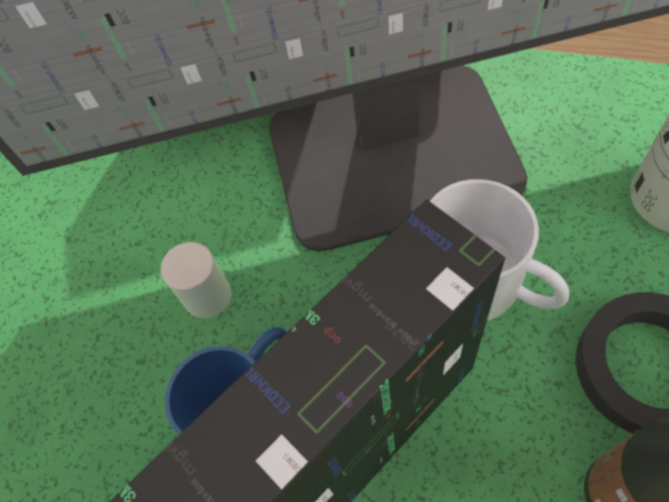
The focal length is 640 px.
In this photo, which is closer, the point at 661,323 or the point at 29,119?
the point at 29,119

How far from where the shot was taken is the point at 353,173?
1.963 feet

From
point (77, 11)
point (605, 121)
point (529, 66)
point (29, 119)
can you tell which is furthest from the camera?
point (529, 66)

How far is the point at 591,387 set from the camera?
47.5cm

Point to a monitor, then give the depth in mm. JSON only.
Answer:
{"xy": [286, 53], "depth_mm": 469}

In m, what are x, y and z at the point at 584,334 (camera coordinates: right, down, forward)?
(0.194, 0.065, 0.491)

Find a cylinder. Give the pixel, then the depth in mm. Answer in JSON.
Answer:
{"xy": [196, 279], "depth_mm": 504}

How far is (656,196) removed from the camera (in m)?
0.520

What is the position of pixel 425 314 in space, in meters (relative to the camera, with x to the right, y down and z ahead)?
(0.047, 0.033, 0.327)

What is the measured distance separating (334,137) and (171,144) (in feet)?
0.547

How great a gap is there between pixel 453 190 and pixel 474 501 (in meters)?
0.233

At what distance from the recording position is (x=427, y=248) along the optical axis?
13.58 inches

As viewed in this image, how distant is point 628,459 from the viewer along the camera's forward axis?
1.205 feet

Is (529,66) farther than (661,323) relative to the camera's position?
Yes

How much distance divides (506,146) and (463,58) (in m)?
0.113

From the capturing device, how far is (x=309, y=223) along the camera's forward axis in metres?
0.577

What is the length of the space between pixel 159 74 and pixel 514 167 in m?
0.320

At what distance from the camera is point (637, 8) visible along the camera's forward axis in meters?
0.514

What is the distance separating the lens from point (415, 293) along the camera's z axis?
333 mm
